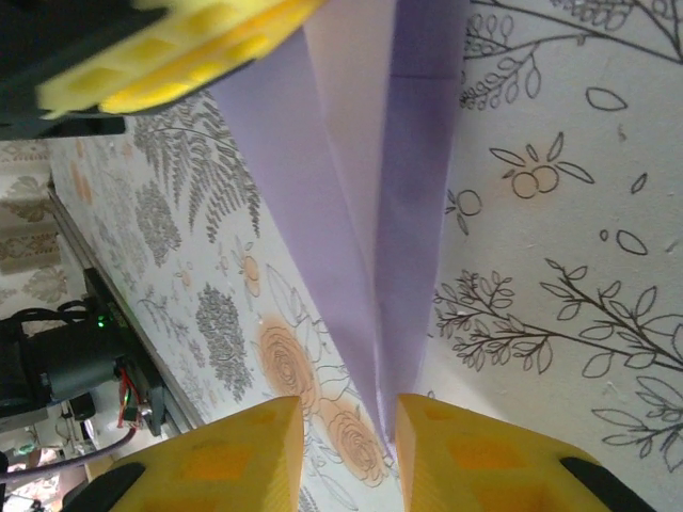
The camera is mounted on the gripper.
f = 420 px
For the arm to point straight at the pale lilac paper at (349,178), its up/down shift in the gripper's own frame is 0.04 meters up.
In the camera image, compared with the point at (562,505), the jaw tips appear higher.
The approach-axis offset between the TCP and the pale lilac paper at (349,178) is 0.04 meters.
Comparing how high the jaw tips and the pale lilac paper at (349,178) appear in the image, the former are lower.
